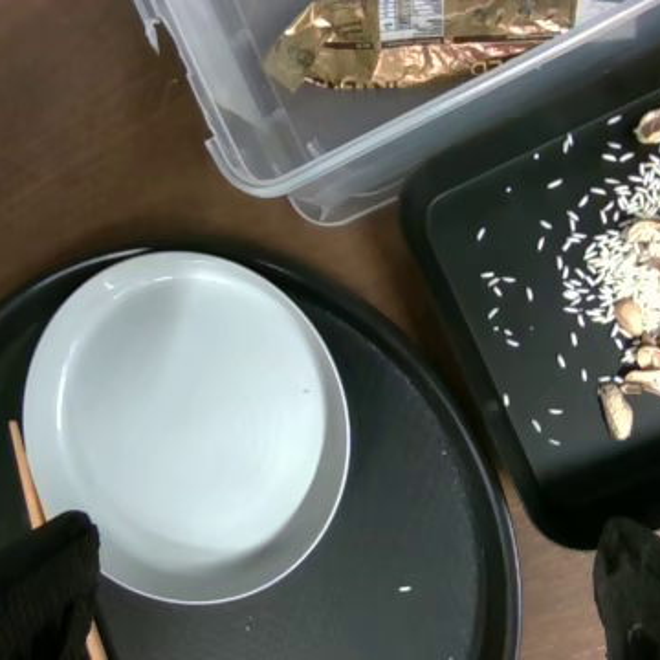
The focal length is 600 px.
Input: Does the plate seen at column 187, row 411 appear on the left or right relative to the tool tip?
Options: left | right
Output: left
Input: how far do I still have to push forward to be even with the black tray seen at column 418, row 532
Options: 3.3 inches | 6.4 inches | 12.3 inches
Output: 6.4 inches
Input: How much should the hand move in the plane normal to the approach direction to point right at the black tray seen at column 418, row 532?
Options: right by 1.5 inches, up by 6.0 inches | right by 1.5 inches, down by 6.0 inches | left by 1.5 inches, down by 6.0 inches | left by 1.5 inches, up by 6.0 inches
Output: right by 1.5 inches, down by 6.0 inches
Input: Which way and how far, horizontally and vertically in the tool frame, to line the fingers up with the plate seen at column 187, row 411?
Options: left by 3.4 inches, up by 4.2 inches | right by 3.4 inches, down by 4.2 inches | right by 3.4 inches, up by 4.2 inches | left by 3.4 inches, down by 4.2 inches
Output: left by 3.4 inches, down by 4.2 inches
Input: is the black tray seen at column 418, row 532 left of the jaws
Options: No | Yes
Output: No
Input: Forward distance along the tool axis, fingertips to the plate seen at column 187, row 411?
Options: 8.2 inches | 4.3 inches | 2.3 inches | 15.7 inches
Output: 8.2 inches
